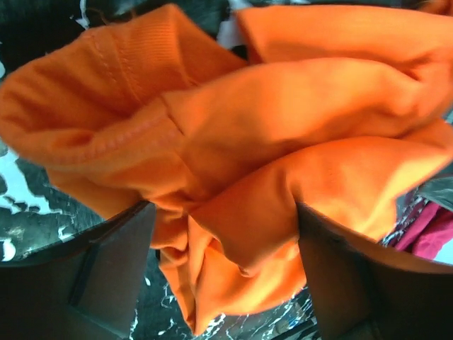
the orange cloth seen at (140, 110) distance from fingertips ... 7.3 centimetres
